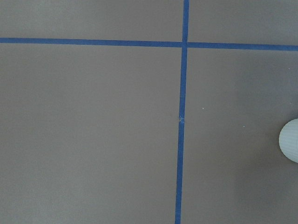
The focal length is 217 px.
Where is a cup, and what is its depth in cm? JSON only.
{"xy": [290, 146], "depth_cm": 34.7}
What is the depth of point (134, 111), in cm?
39.2
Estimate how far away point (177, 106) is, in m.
0.389
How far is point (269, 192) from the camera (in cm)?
38.0
